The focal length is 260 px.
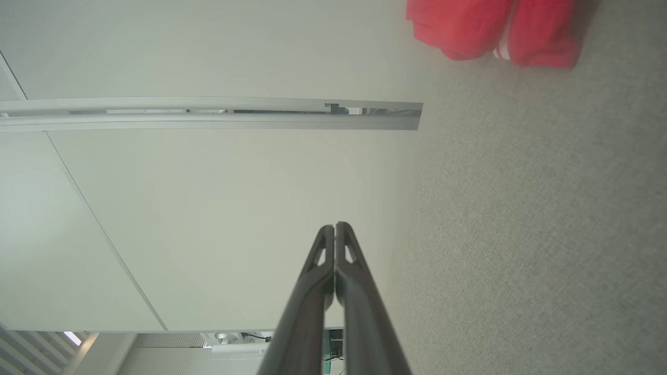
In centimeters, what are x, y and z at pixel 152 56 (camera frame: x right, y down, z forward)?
(-42.1, -35.7, 58.5)

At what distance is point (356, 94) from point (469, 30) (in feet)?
1.650

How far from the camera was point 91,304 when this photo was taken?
964mm

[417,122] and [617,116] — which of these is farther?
[417,122]

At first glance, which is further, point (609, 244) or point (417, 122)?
point (417, 122)

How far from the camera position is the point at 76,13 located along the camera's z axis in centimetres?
53.5

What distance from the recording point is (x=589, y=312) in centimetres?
13.2

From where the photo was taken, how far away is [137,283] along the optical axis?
919 mm

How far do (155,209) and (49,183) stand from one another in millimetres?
301

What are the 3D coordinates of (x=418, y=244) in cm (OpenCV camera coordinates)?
(13.4, 5.5, 40.3)

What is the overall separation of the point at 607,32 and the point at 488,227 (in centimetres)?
14.1

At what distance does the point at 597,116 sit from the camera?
0.127 meters

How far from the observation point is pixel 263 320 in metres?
1.035

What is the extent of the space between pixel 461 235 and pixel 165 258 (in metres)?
0.928

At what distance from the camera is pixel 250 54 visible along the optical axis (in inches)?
22.98

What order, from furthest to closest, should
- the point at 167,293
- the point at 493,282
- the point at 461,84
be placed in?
the point at 167,293
the point at 461,84
the point at 493,282

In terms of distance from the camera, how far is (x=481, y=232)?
8.78 inches

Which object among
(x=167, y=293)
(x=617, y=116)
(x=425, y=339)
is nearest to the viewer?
(x=617, y=116)

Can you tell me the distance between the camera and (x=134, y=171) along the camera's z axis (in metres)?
0.708

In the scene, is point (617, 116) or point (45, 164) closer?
point (617, 116)

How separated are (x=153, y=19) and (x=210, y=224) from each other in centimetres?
53.7

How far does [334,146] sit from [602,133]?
605mm

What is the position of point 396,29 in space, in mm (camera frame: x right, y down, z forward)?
(137, -390, 552)
